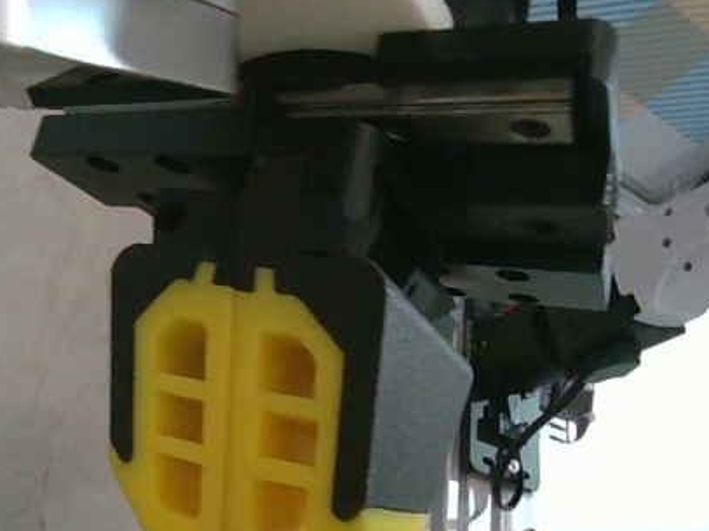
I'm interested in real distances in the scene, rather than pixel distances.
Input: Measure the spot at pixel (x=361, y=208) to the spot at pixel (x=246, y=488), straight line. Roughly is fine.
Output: Approx. 0.05 meters.
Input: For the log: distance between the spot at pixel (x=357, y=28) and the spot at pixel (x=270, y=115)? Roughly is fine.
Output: Approx. 0.02 meters.
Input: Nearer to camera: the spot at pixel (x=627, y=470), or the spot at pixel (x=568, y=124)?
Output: The spot at pixel (x=568, y=124).
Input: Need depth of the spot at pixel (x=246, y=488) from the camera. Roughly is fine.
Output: Approx. 0.11 meters.
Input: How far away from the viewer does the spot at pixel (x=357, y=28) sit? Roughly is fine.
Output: Approx. 0.11 meters.
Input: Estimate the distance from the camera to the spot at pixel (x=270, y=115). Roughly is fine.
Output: Approx. 0.11 meters.
